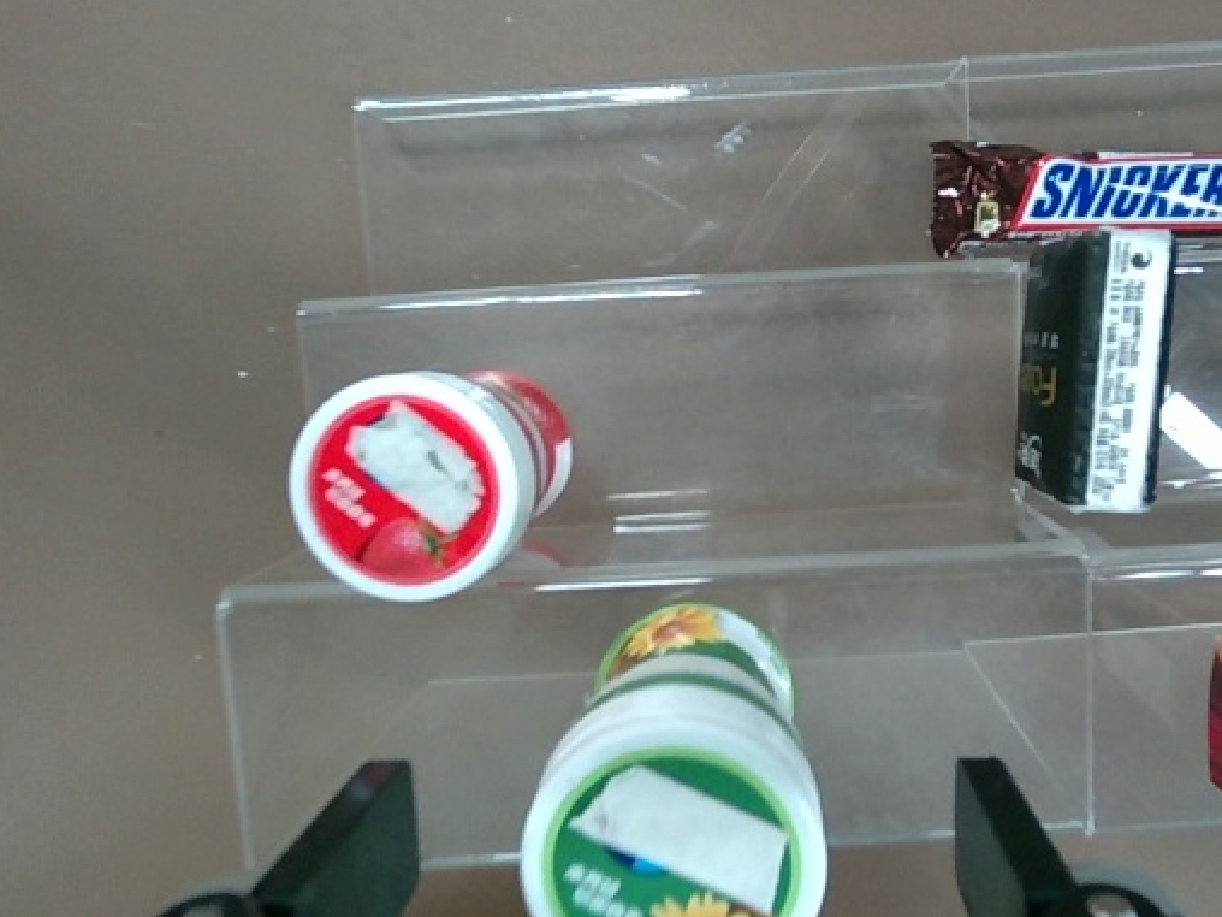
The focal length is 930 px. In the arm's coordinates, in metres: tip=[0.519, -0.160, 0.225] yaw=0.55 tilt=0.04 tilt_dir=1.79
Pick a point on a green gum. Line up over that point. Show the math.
Green gum: at (674, 841)
Going straight down, the gripper lands at: (690, 756)
Gap right in the picture ≈ -0.003 m
Gap up in the picture ≈ -0.015 m
Picture right, in the arm's axes = (cos(yaw), sin(yaw)) = (cos(0.55), sin(0.55)) = (0.853, 0.523)
Picture up, in the arm's axes = (-sin(yaw), cos(yaw)) = (-0.523, 0.853)
Move = gap right * picture right + gap up * picture up = -0.003 * (0.853, 0.523) + (-0.015) * (-0.523, 0.853) = (0.005, -0.014) m
New position = tip + move = (0.519, -0.160) + (0.005, -0.014) = (0.524, -0.174) m
Distance to move = sqrt(0.005^2 + (-0.014)^2) = 0.015 m
Lined up before moving (within 0.02 m)? 0.015 < 0.02, so yes
